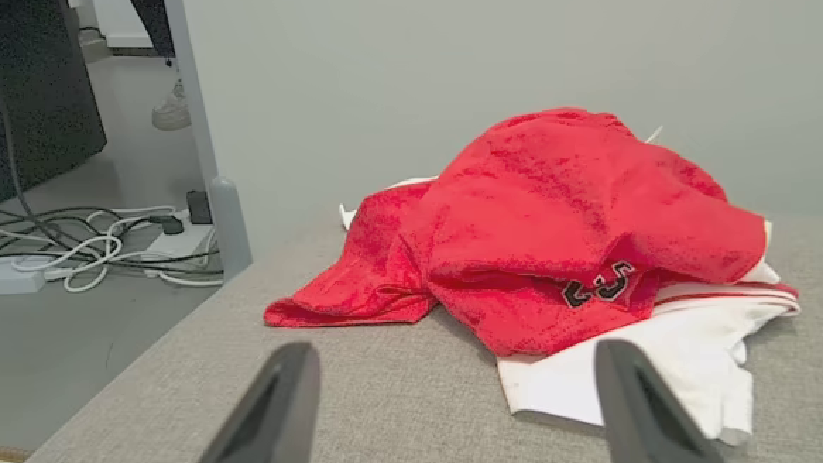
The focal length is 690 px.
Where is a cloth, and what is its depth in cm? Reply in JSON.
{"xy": [571, 215], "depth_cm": 34.1}
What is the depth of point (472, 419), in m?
0.287
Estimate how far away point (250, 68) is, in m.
0.860
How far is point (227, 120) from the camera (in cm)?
90.9
